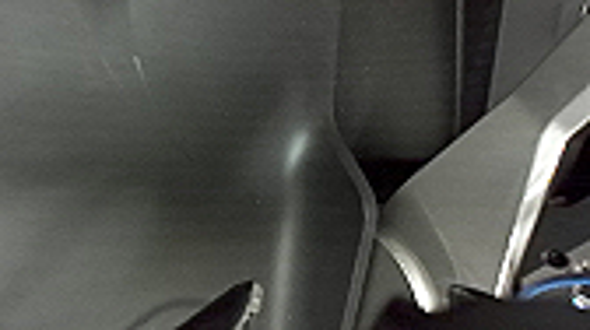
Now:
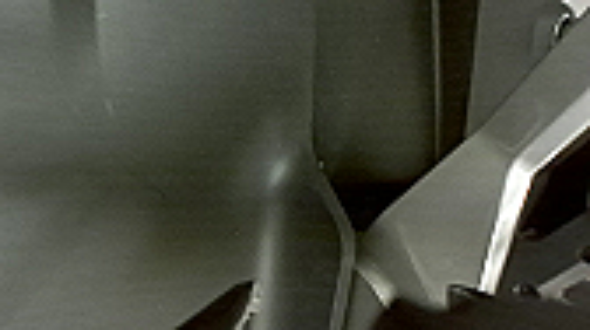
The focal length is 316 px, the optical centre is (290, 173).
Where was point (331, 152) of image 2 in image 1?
[351, 127]
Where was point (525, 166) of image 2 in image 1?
[558, 130]
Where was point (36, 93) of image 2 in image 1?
[69, 46]
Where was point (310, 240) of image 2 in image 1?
[332, 208]
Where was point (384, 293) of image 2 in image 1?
[405, 260]
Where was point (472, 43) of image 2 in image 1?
[498, 17]
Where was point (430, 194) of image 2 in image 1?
[456, 162]
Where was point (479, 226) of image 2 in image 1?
[507, 192]
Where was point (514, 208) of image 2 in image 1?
[544, 176]
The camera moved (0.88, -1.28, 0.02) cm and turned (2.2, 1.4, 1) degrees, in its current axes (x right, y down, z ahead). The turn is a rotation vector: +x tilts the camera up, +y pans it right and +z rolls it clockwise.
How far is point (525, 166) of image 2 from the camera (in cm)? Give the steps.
In image 1: (558, 130)
Lens distortion: small
Corrected for the turn = (558, 130) rotated by (-2.2, -1.4, -1) degrees = (543, 139)
Shift in y = 139 - 166 = -27 px
Pixels from centre = 139 - 173 = -34 px
Depth = (focal length · move down - pixels from centre · move ahead) / shift = (316 · (-1.28) - (-34) · 0.02) / (-27) = (-404.48 - (-0.68)) / (-27) = -403.8 / (-27) = 15.0 cm
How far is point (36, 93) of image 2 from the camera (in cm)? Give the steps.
In image 1: (69, 46)
Lens distortion: small
Corrected for the turn = (69, 46) rotated by (-2.2, -1.4, -1) degrees = (59, 62)
Shift in y = 62 - 93 = -31 px
Pixels from centre = 62 - 173 = -111 px
Depth = (focal length · move down - pixels from centre · move ahead) / shift = (316 · (-1.28) - (-111) · 0.02) / (-31) = (-404.48 - (-2.22)) / (-31) = -402.26 / (-31) = 13.0 cm
